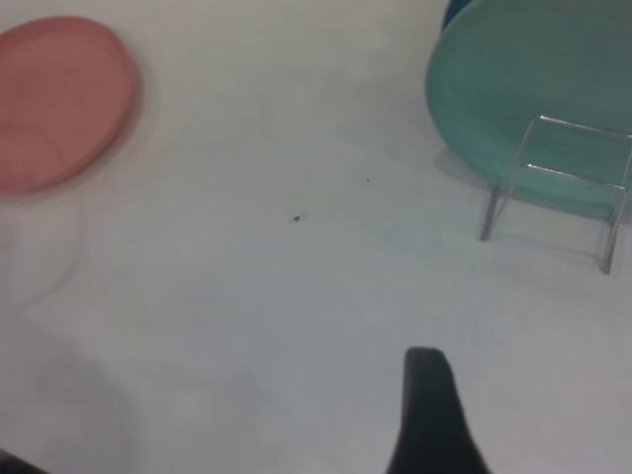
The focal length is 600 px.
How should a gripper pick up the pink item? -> Gently, by its rim.
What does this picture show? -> A pale, slightly marked surface seen from above, with part of a pink plate on the left, a green plate-like object and a wire rack on the right, and a blurry dark gripper finger at the bottom.
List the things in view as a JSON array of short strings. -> ["pink plate", "green plate-like object", "wire rack", "dark blue object", "dark gripper finger", "pale surface"]
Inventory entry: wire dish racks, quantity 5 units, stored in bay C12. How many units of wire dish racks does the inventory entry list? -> The entry lists 5 units.
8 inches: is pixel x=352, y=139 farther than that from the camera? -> yes
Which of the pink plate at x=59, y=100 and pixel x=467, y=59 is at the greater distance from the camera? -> pink plate at x=59, y=100
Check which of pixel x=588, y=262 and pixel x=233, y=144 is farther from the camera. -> pixel x=233, y=144
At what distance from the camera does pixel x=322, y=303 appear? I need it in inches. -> 17.9
